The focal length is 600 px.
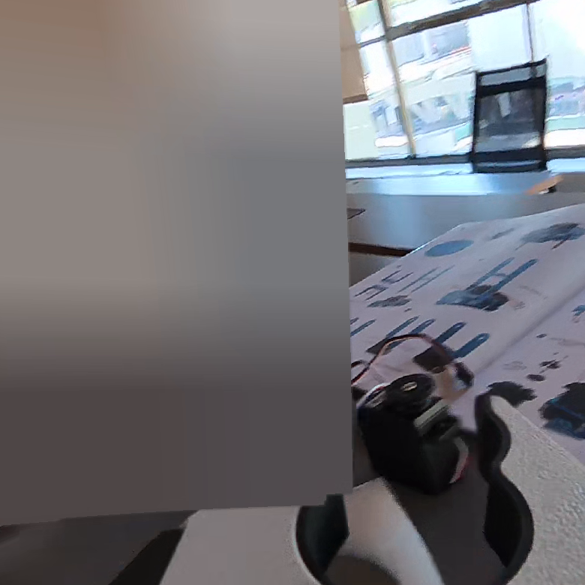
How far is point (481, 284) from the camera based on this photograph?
41.3 centimetres

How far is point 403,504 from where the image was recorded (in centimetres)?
24.7

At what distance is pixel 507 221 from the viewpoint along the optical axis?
1.823 feet

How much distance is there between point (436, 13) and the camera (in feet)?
14.56
